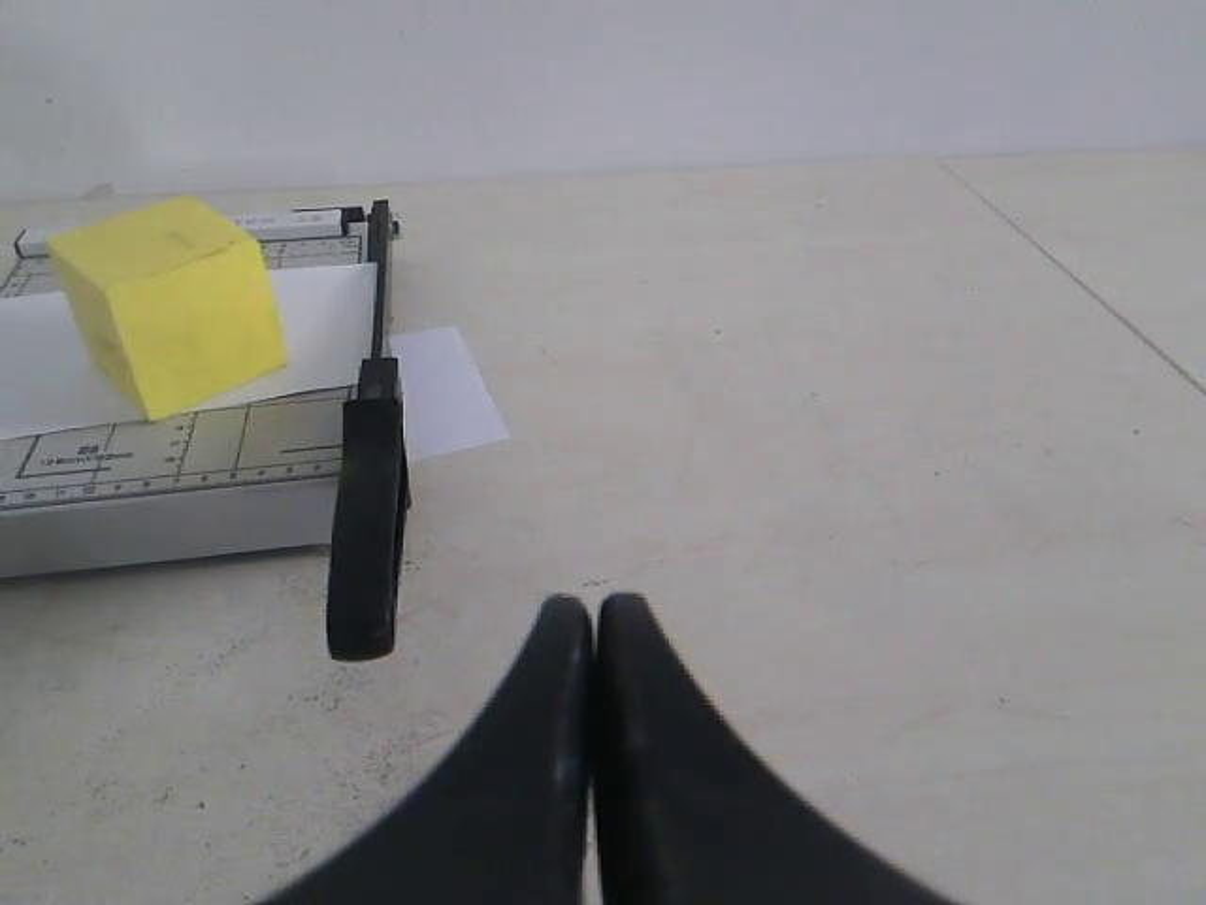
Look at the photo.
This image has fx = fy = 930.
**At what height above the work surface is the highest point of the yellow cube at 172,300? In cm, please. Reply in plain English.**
Measured up from the work surface, the highest point of the yellow cube at 172,300 is at 10.0 cm.

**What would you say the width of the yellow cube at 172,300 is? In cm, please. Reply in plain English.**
Side to side, the width of the yellow cube at 172,300 is about 8.3 cm.

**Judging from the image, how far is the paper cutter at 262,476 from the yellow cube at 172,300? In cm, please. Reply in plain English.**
Straight-line distance, the paper cutter at 262,476 to the yellow cube at 172,300: 7.7 cm.

